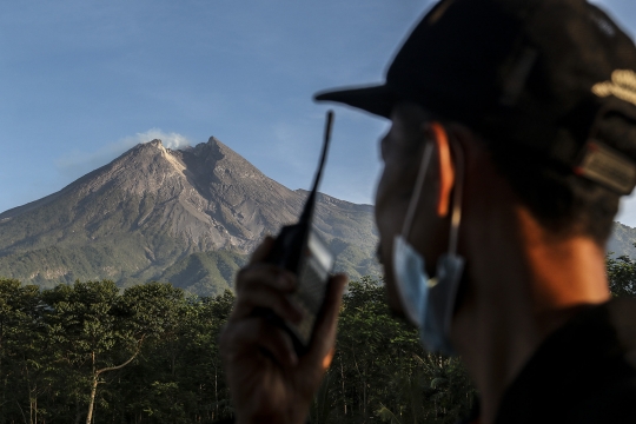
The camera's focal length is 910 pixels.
The estimated depth of the blue face mask from the camera is 0.70 m.
The camera's distance to point (610, 88) comes out to 0.64 m.
The real-world distance between the radio antenna at (319, 172) and the walkie-talkie at (305, 262) is approximately 0.12 m.
The estimated depth of the radio antenna from the camera is 0.86 m.
